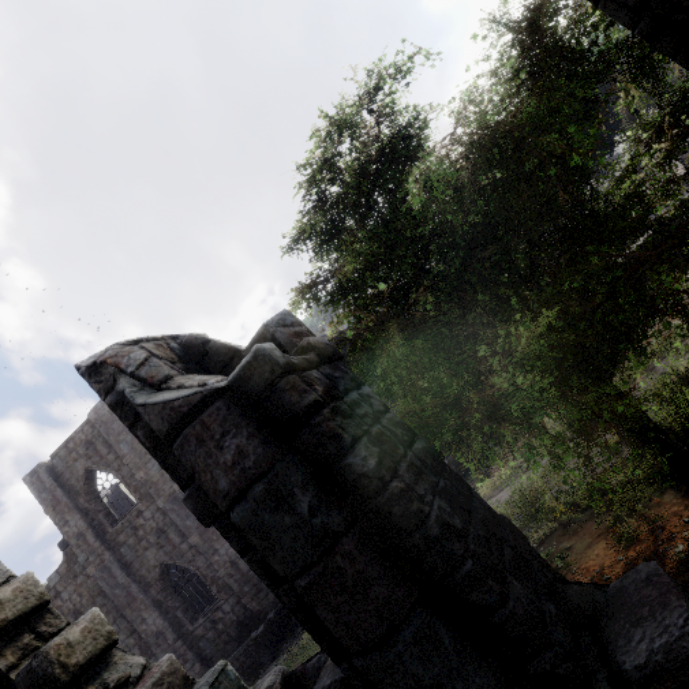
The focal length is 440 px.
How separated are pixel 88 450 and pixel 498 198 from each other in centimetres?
2263

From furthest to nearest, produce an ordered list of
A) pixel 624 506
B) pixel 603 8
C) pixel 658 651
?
pixel 624 506 > pixel 603 8 > pixel 658 651

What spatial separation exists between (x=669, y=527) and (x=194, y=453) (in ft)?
23.4

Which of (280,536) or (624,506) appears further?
(624,506)

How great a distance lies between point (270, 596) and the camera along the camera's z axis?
62.1 feet

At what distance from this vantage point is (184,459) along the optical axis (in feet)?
9.59

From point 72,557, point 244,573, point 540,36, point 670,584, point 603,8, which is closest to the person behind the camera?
point 670,584

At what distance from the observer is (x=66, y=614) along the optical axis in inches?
791

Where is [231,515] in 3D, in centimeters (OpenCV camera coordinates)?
(-79, 119, 296)

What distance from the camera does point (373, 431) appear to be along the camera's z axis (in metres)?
3.29

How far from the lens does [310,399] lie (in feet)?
9.69

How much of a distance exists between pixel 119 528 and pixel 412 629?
22.3 m

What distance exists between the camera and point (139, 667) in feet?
15.2

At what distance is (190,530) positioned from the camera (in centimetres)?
1971

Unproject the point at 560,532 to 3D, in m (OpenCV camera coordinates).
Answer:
(4.27, 3.76, 8.65)

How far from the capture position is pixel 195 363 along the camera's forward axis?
440 cm

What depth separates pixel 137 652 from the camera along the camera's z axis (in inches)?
768

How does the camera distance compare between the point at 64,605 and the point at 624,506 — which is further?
the point at 64,605

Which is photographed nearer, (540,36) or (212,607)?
(540,36)

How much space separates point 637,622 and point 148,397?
3.67 m

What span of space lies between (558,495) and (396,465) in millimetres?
8072

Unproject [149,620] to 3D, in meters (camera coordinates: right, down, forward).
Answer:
(-9.02, 12.74, 19.31)

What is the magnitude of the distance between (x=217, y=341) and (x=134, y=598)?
21.1m
